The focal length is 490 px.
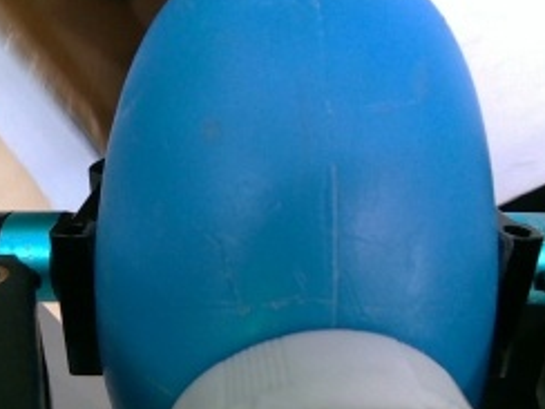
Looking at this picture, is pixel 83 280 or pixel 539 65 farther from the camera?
pixel 539 65

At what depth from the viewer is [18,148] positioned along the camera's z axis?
317 mm

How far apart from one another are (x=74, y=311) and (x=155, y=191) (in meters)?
0.030

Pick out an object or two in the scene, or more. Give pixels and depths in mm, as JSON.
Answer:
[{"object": "blue bottle", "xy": [291, 170], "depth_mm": 68}]

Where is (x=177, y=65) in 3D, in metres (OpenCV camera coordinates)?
(-0.015, -0.022, 0.074)

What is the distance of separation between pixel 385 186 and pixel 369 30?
0.025 meters

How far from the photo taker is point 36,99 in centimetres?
30.2

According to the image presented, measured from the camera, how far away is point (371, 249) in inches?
2.69

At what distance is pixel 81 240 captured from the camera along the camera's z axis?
0.083 m

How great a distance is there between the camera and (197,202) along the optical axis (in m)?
0.068

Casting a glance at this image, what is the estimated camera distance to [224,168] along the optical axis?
0.225 feet

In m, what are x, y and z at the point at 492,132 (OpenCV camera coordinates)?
(0.148, -0.049, 0.340)

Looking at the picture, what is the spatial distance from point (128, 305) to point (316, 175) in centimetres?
3.3

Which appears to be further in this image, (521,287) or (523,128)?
(523,128)

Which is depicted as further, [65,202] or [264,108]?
[65,202]

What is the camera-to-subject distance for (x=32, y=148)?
31.8 centimetres

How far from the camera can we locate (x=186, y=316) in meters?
0.067

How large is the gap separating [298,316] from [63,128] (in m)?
0.293
